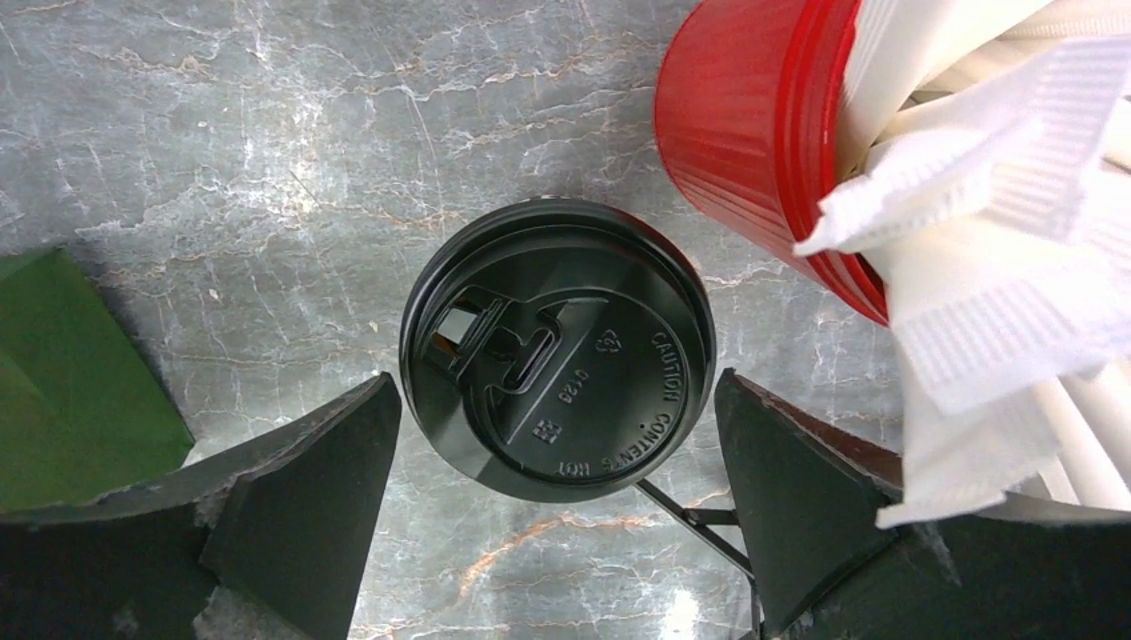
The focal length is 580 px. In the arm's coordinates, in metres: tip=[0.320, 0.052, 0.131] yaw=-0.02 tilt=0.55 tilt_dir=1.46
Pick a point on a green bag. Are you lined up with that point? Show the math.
Green bag: at (96, 436)
Going straight down, the gripper lands at: (555, 374)
Error right in the picture ≈ -0.181 m
Error up in the picture ≈ -0.054 m
Picture right, in the arm's axes = (cos(yaw), sin(yaw)) = (cos(-0.02), sin(-0.02)) = (1.000, -0.020)
Picture up, in the arm's axes = (-sin(yaw), cos(yaw)) = (0.020, 1.000)
Move = error right * picture right + error up * picture up = -0.181 * (1.000, -0.020) + (-0.054) * (0.020, 1.000) = (-0.182, -0.050) m
Goal = tip + move = (0.320, 0.052) + (-0.182, -0.050) = (0.138, 0.002) m
Distance to move = sqrt((-0.182)^2 + (-0.050)^2) = 0.189 m
Lined up (within 0.02 m)? 0.189 >= 0.02, so no
